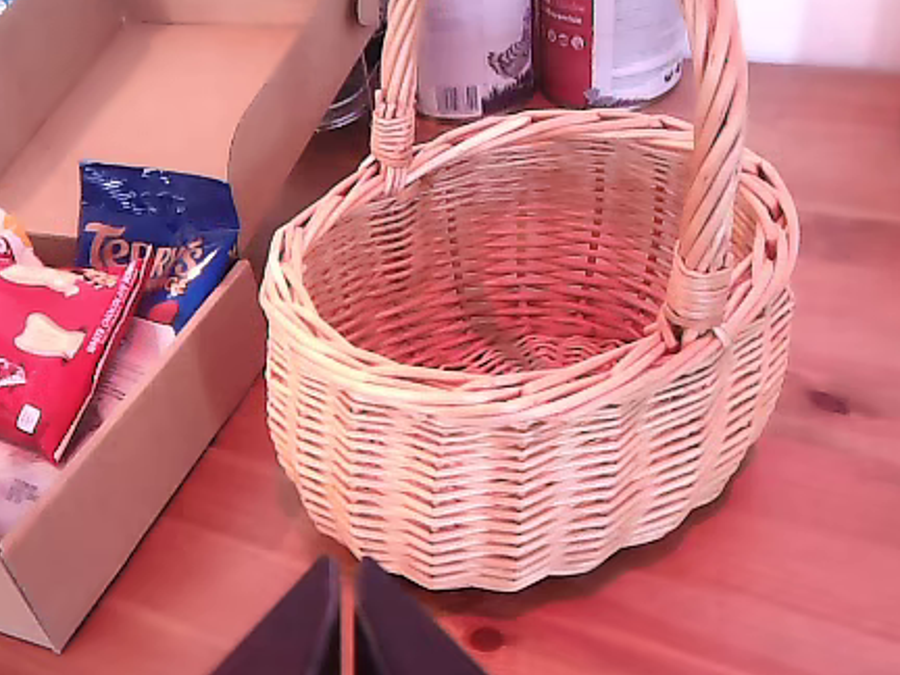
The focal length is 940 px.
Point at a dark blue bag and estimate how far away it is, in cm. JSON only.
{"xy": [155, 244], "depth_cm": 50.0}
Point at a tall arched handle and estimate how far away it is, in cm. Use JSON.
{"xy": [707, 155], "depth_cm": 27.2}
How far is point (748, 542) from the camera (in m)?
0.393
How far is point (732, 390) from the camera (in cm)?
34.7
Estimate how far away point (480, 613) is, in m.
0.387
